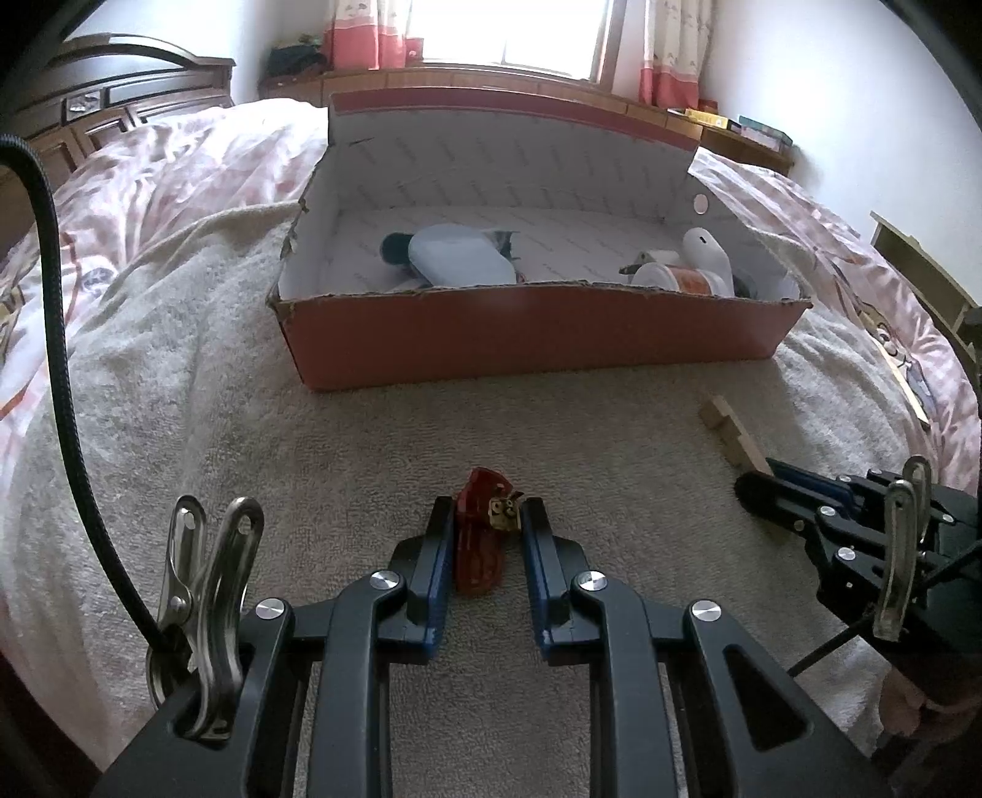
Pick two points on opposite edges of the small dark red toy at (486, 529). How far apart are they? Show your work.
Physical size ≈ 4.0 cm
Edges: (484, 593), (489, 469)
Size in pixels = sqrt((489 - 484)^2 + (593 - 469)^2) = 124 px
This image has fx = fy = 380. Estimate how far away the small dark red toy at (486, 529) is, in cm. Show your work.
Depth = focal length * physical size / size in pixels = 380 * 4.0 / 124 = 12.3 cm
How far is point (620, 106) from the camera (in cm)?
175.3
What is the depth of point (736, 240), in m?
0.214
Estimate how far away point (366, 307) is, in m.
0.113
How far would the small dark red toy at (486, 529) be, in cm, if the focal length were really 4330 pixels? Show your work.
Depth = focal length * physical size / size in pixels = 4330 * 4.0 / 124 = 139.7 cm
